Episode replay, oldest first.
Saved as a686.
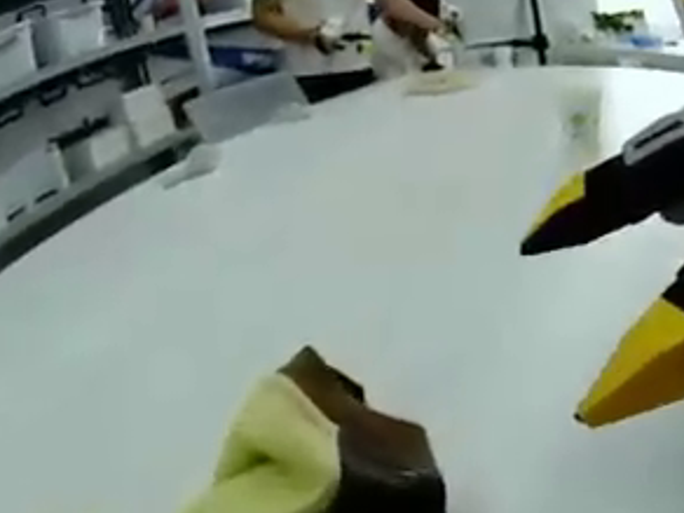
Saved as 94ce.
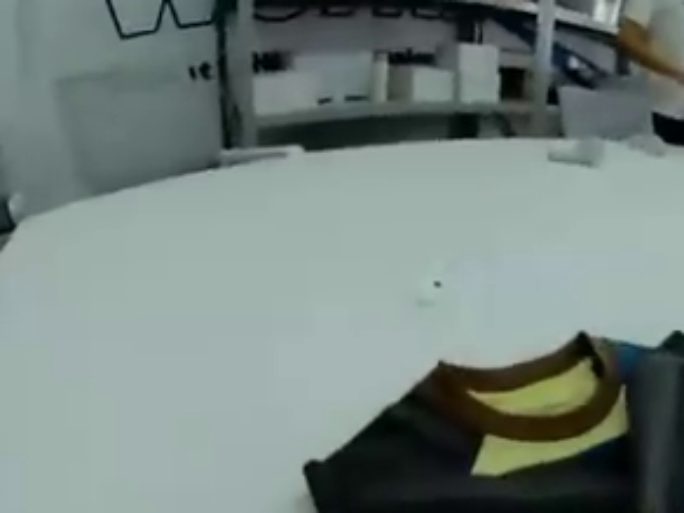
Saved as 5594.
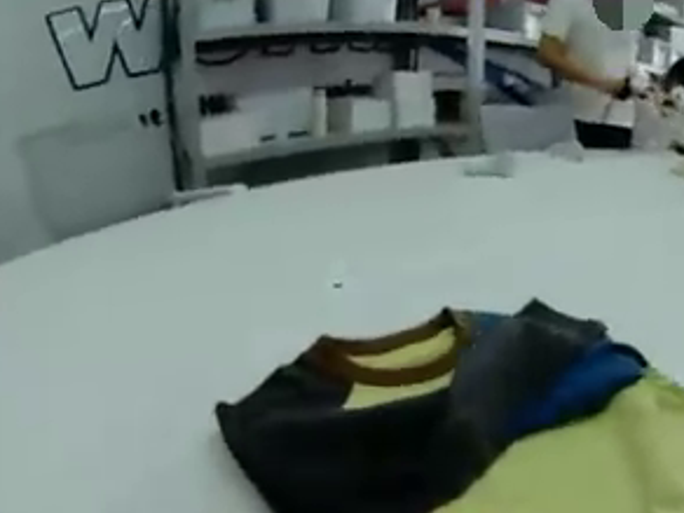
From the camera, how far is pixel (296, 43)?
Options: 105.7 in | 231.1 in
105.7 in
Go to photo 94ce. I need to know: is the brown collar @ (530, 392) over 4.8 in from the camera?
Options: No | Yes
Yes
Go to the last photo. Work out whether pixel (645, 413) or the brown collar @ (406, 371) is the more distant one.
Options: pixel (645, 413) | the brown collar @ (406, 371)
the brown collar @ (406, 371)
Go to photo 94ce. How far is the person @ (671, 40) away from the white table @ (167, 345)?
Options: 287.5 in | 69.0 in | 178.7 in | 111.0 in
69.0 in
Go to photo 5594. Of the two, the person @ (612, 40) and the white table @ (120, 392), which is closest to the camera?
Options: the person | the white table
the white table
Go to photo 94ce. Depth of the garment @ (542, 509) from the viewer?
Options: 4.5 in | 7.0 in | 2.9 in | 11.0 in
7.0 in
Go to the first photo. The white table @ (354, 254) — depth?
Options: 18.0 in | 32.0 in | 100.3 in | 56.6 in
18.0 in
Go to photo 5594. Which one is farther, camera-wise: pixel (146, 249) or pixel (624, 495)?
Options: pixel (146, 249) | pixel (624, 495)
pixel (146, 249)
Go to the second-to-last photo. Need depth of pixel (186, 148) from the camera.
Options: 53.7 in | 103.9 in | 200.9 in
53.7 in
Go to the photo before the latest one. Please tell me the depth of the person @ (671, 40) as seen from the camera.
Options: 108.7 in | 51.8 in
51.8 in
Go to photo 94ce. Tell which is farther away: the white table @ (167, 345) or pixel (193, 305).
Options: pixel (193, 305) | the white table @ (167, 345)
pixel (193, 305)
